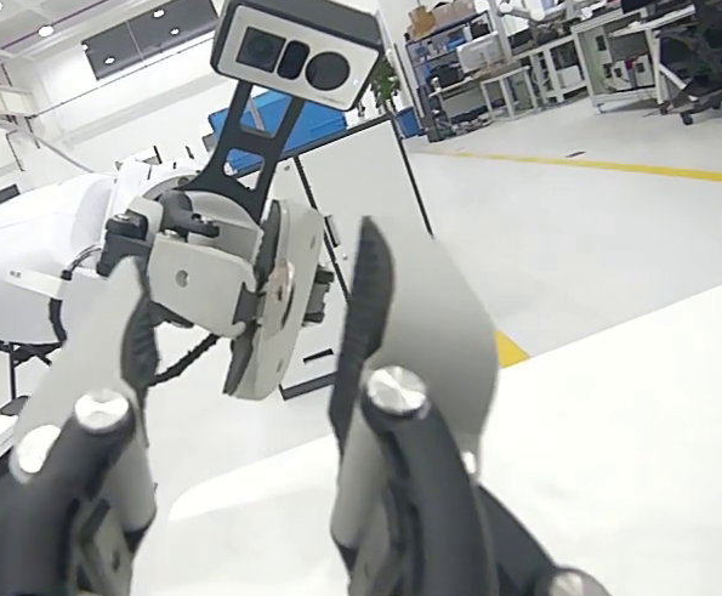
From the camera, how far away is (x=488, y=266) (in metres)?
3.153

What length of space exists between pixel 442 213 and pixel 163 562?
4.110 metres

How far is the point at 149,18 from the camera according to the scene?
6.310 metres

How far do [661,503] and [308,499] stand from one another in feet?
0.785

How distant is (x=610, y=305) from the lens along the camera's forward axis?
7.575 feet

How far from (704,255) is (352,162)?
1.334 metres

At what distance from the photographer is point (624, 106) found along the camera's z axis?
18.225ft

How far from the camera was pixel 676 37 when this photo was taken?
4.397 metres

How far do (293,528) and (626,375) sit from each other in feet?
0.913

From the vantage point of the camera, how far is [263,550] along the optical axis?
437mm

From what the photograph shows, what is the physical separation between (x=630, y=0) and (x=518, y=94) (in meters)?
1.951

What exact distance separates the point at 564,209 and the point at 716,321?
125.90 inches

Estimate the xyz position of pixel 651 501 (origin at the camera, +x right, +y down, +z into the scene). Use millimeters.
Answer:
(163, 115, 376)

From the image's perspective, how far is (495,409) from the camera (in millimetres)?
513

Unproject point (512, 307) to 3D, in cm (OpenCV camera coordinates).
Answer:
(61.2, 3.1, 259.2)

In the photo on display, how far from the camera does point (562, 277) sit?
2.700 meters

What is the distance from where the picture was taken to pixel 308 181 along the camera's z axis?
6.953ft

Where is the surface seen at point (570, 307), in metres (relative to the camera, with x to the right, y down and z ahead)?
(0.773, 0.028, 2.407)
